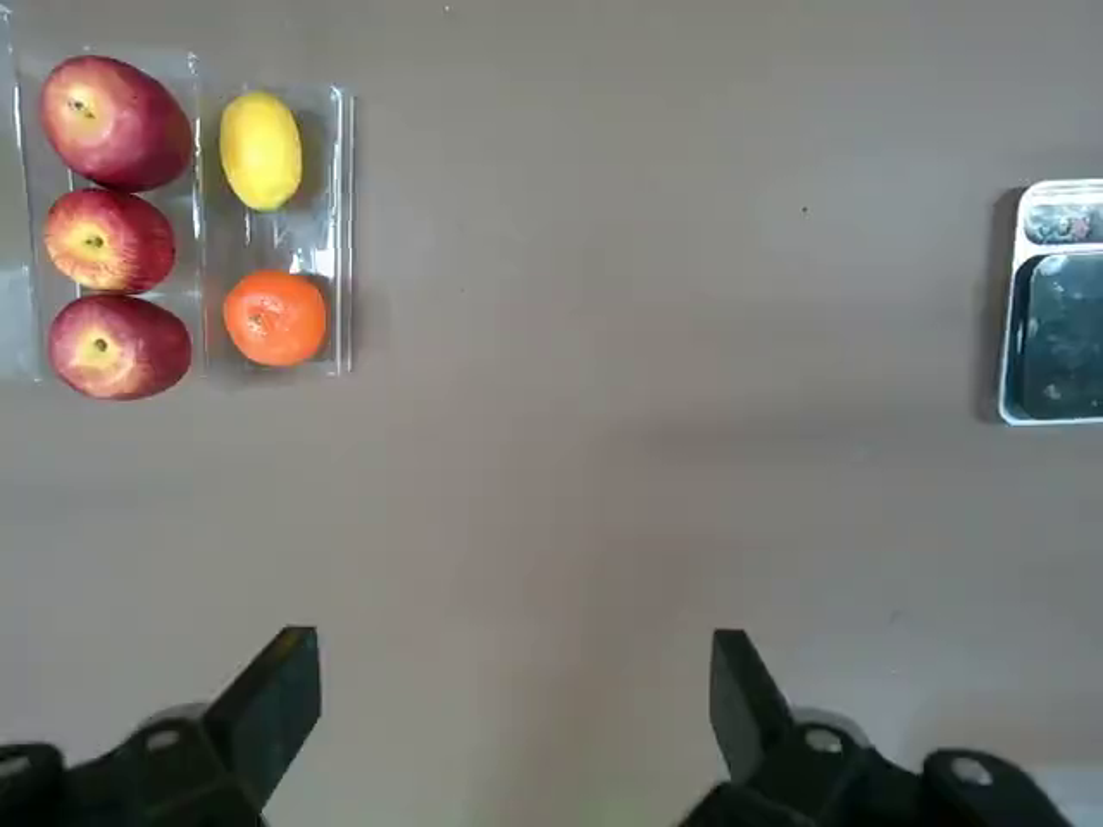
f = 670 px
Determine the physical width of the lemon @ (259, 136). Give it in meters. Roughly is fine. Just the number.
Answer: 0.05
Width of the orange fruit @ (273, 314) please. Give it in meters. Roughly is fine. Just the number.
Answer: 0.07
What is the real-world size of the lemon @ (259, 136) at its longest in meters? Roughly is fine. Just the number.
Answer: 0.08
